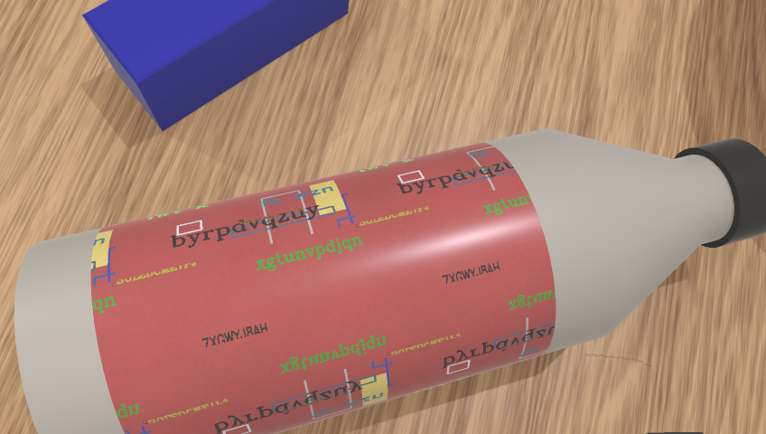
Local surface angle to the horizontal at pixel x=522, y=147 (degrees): 43
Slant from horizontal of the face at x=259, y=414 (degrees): 55
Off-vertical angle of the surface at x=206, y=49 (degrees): 0
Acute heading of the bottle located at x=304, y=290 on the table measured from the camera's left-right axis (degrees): 16
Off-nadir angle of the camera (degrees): 18
